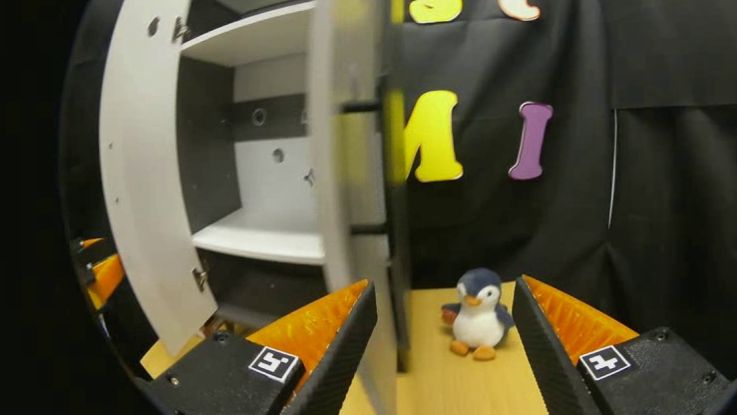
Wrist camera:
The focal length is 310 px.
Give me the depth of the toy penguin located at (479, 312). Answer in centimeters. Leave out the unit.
55.1
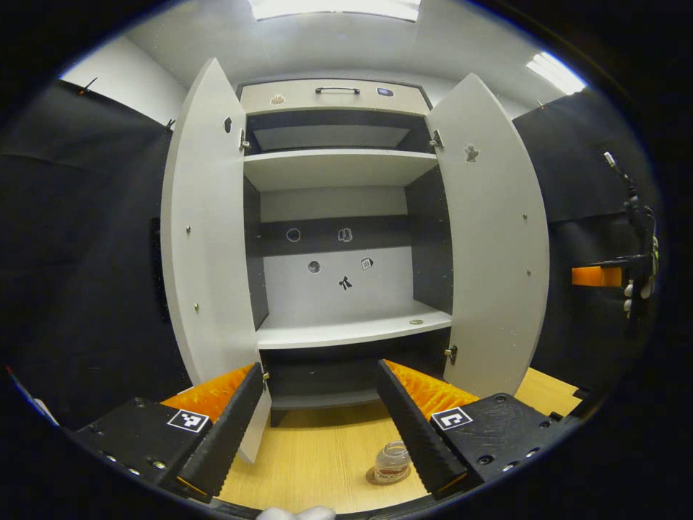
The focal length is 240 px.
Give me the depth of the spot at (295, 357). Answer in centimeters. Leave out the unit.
68.5
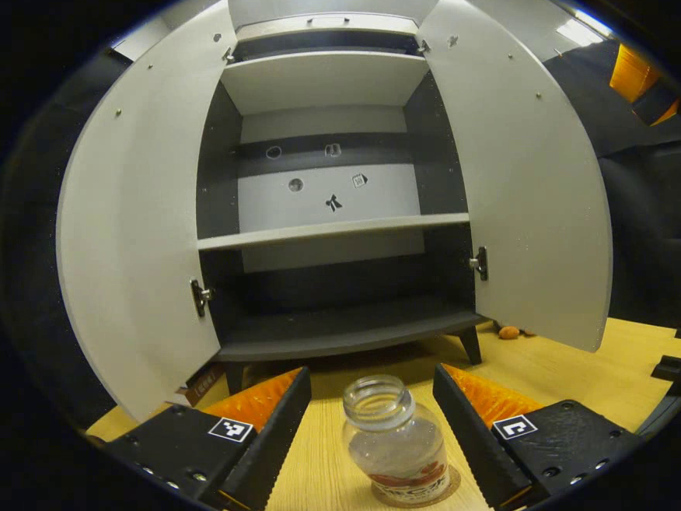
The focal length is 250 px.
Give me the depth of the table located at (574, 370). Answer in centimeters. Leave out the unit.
26.1
